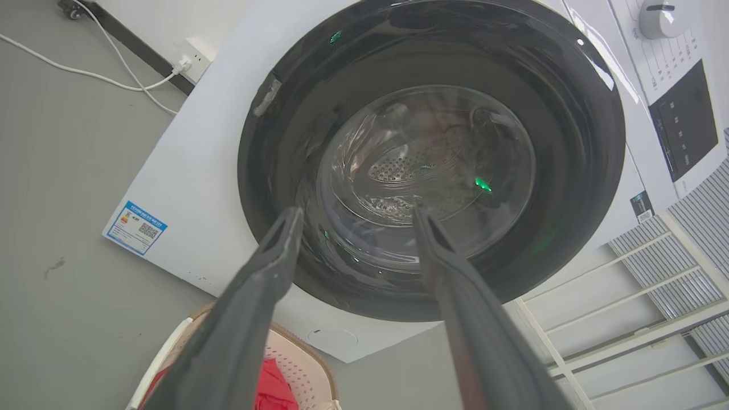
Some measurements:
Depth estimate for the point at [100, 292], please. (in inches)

17.7 in

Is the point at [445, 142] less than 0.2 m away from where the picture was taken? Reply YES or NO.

NO

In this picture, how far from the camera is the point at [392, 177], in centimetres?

43.9 cm

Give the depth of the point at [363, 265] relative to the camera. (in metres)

0.473 m

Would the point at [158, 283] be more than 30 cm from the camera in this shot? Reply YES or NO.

YES

